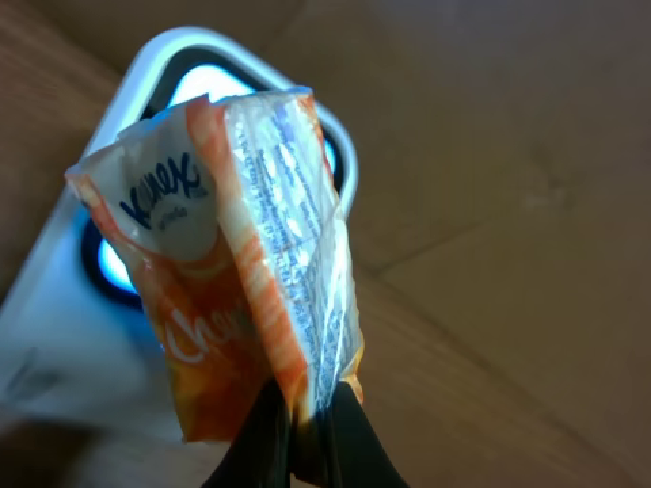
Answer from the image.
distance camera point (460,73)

0.180m

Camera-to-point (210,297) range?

0.090m

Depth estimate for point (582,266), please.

0.244m

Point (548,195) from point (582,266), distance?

0.057m

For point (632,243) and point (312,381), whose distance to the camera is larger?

point (632,243)

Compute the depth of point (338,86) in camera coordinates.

0.196m

